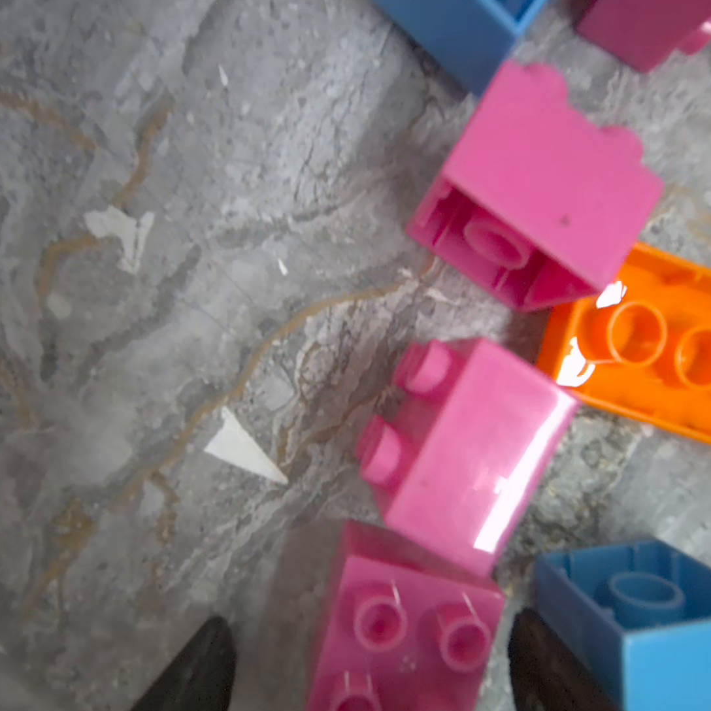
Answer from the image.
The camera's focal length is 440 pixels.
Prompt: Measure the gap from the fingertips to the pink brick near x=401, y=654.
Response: 1.4 cm

